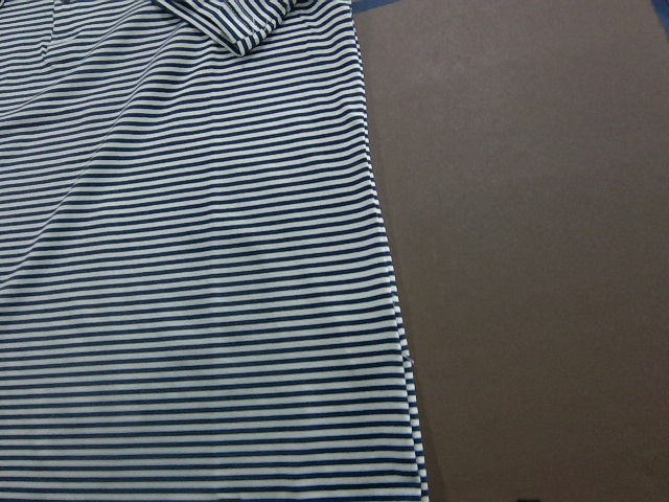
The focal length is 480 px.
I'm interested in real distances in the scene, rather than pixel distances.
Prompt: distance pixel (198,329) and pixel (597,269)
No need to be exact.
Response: 237 millimeters.

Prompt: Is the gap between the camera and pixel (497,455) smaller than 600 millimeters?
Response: Yes.

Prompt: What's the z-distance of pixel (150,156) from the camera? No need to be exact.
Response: 344 millimeters.

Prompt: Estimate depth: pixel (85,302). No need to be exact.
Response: 321 millimeters.

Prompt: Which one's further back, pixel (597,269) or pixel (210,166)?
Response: Pixel (210,166).

